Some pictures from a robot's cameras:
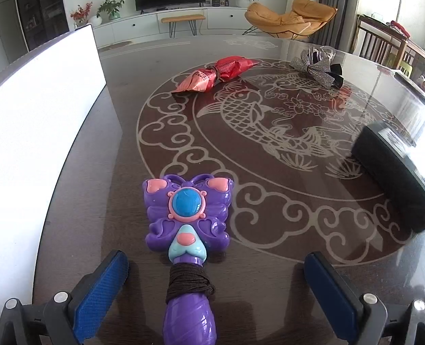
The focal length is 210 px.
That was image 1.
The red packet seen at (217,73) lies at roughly 9 inches from the camera.
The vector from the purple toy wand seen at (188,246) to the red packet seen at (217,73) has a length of 8 inches.
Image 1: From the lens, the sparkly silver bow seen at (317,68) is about 10 inches away.
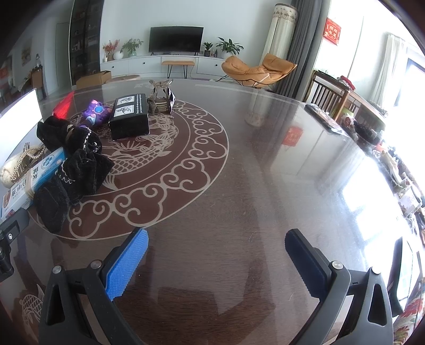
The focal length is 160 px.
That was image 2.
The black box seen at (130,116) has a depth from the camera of 7 inches.
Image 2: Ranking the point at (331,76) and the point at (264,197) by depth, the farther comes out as the point at (331,76).
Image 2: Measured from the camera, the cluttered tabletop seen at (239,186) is 7 inches away.
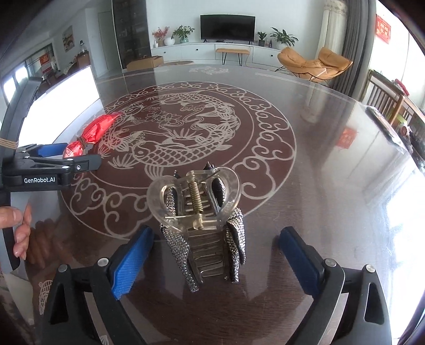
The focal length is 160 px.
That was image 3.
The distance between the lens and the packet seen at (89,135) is 7 inches.
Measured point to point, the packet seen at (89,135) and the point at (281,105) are 12 inches apart.
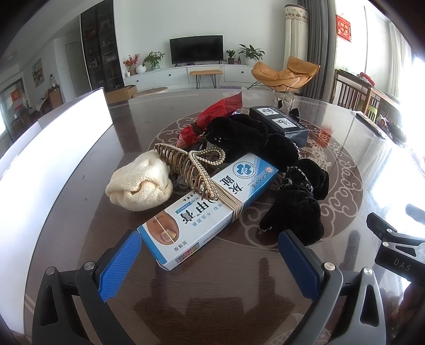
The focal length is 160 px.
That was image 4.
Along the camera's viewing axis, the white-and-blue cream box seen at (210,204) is 5 inches out.
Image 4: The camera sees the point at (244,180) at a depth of 6 inches.
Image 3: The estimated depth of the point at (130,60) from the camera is 89 inches.
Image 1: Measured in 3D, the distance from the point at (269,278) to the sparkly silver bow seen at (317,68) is 11 inches.
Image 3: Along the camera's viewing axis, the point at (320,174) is 6 inches out.
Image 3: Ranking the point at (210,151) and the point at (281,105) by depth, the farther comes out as the point at (281,105).
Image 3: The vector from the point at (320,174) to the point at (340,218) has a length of 2 inches.
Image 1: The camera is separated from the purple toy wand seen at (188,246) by 4 inches.
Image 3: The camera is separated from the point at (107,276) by 2 inches.
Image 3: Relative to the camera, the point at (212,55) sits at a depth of 81 inches.
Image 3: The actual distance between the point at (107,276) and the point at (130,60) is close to 148 inches.
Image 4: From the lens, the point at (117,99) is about 86 inches away.
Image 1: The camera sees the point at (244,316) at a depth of 4 inches.
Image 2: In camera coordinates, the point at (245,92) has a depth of 17 inches.
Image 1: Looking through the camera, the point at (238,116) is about 8 inches away.
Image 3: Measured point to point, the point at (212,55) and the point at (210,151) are 108 inches apart.
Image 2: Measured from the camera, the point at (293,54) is 66 inches away.
